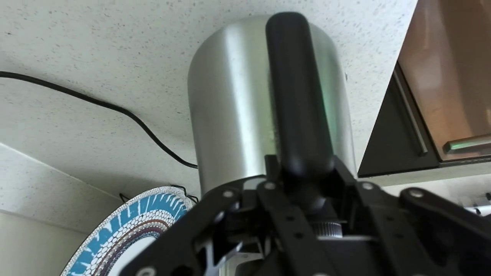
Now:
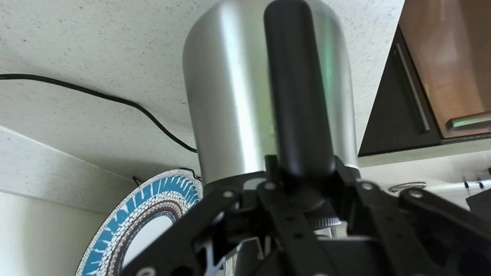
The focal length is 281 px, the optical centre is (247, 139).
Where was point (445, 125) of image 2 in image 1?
[443, 148]
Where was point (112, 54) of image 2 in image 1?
[105, 53]
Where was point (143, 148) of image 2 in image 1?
[132, 161]
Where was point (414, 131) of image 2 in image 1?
[412, 154]
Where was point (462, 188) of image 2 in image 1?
hidden
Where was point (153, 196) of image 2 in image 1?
[140, 214]
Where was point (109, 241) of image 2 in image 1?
[89, 264]
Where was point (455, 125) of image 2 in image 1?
[452, 147]
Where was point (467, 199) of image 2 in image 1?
hidden
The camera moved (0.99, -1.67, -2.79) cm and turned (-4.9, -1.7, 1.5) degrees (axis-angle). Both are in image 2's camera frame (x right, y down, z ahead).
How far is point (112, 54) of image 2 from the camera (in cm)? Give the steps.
Match in image 1: (105, 53)
Lens distortion: small
Corrected for the turn = (105, 53) rotated by (4.9, 1.7, -1.5) degrees = (109, 31)
Parallax in y = 31 - 54 = -23 px
Pixels from centre = 31 - 139 = -108 px
Depth = (focal length · move down - pixels from centre · move ahead) / parallax = (281 · (-1.67) - (-108) · (-2.79)) / (-23) = (-469.27 - 301.32) / (-23) = -770.59 / (-23) = 33.5 cm
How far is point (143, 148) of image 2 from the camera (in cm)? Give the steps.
Match in image 1: (132, 161)
Lens distortion: small
Corrected for the turn = (132, 161) rotated by (4.9, 1.7, -1.5) degrees = (142, 140)
Parallax in y = 140 - 148 = -8 px, too small to triangulate
Depth ≈ 60.4 cm
